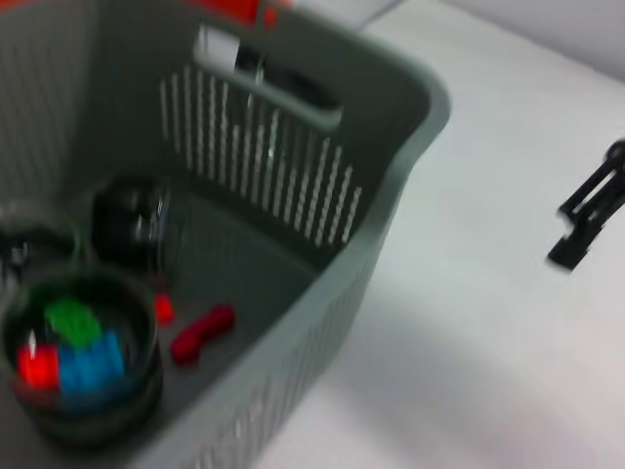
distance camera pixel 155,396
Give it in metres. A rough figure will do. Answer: 0.34 m
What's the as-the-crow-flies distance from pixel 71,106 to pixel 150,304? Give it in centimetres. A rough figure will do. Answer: 18 cm
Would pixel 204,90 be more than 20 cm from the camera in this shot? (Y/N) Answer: Y
